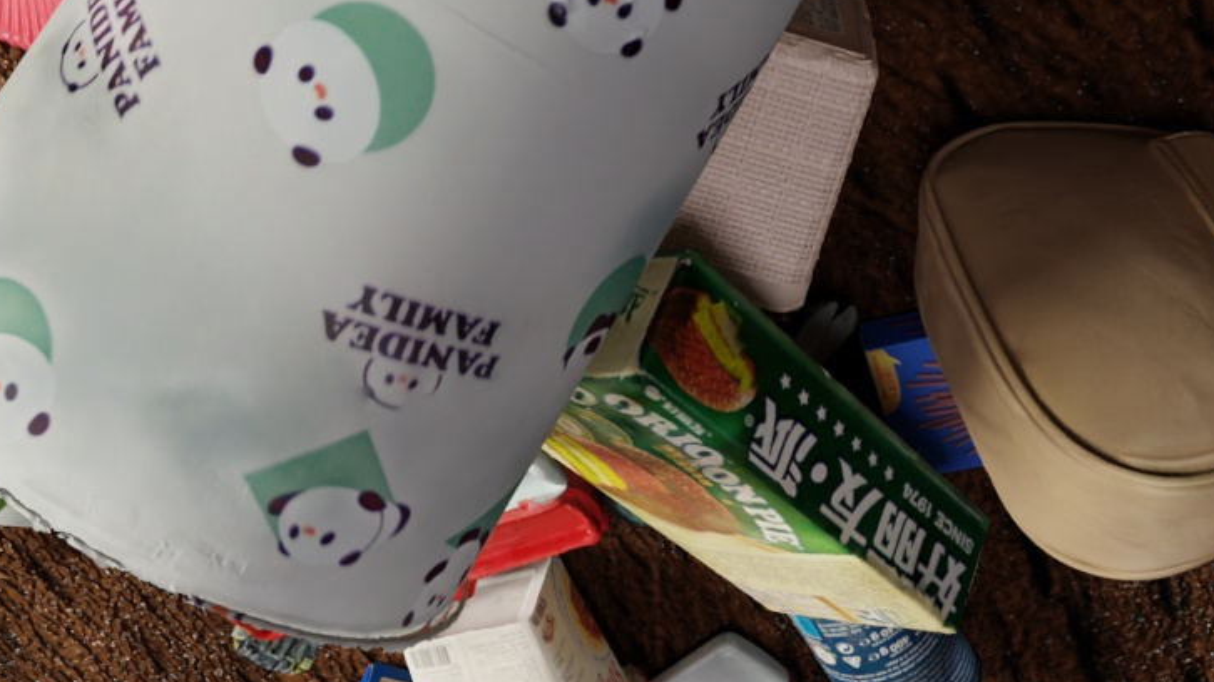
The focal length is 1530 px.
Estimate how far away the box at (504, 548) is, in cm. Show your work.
Edge pixels: (259, 639), (572, 474)
Real size ≈ 17.3 cm
Size in pixels = √((572 − 259)² + (639 − 474)²) = 354 px
Distance from the camera = focal length × real size / size in pixels = 1530 × 17.3 / 354 = 74.8 cm
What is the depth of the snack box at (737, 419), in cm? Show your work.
Edge pixels: (604, 340), (955, 622)
Real size ≈ 19.7 cm
Size in pixels = √((955 − 604)² + (622 − 340)²) = 450 px
Distance from the camera = focal length × real size / size in pixels = 1530 × 19.7 / 450 = 67.0 cm
